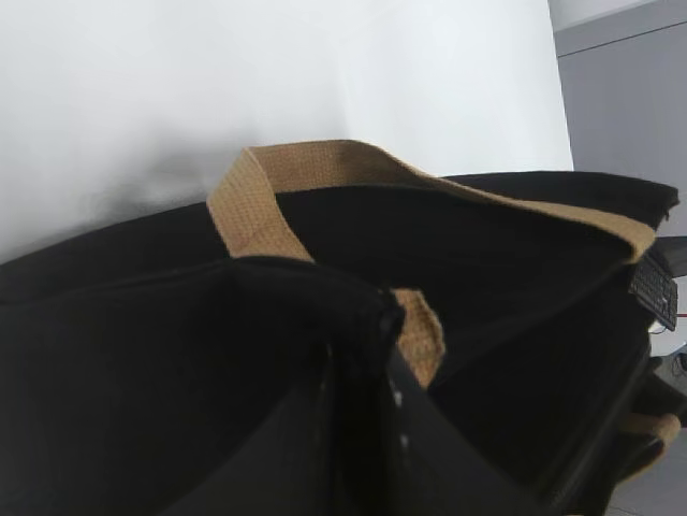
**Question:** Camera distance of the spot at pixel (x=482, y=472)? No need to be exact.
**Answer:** It's about 7 centimetres away.

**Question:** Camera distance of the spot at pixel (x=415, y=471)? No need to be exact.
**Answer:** It's about 7 centimetres away.

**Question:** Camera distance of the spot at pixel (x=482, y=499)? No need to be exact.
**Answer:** It's about 6 centimetres away.

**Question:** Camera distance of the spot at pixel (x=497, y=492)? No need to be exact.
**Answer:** It's about 7 centimetres away.

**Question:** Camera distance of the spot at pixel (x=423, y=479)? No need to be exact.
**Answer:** It's about 7 centimetres away.

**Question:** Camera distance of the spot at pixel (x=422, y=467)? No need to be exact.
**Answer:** It's about 7 centimetres away.

